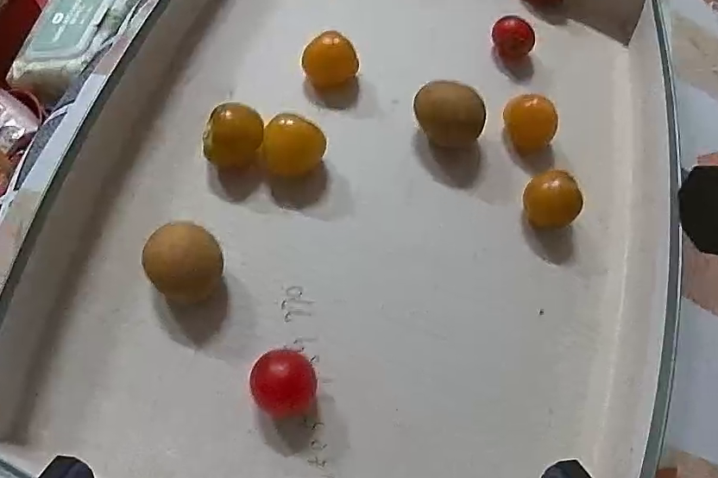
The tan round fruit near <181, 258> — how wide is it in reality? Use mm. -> 27 millimeters
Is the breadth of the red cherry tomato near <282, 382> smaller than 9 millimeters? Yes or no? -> no
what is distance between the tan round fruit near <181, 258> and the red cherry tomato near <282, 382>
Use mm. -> 49 millimeters
